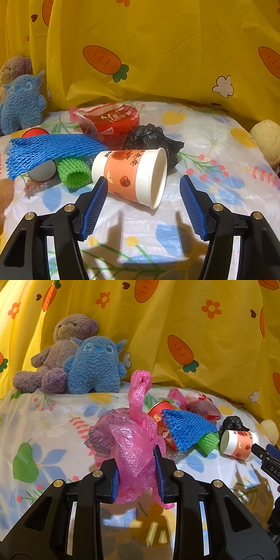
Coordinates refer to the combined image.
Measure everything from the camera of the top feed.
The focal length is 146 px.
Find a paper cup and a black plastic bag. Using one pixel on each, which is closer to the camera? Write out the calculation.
Paper cup: pixel (132, 173), depth: about 14.6 cm
Black plastic bag: pixel (150, 138), depth: about 21.3 cm
Compare the depths: 14.6 < 21.3
Closer to the camera: paper cup
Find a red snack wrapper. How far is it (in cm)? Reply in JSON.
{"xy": [111, 121], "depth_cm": 25.0}
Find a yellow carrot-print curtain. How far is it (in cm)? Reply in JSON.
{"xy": [167, 60], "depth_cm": 31.2}
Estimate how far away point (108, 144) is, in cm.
25.1
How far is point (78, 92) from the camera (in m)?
0.39
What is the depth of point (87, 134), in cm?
28.1
